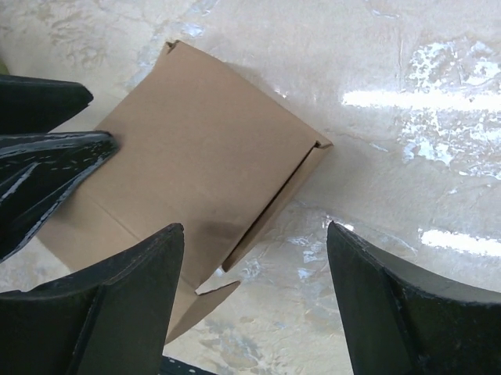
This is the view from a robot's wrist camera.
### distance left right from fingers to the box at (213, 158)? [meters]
My estimate is 0.022 m to the left.

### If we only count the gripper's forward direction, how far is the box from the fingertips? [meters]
0.039 m.

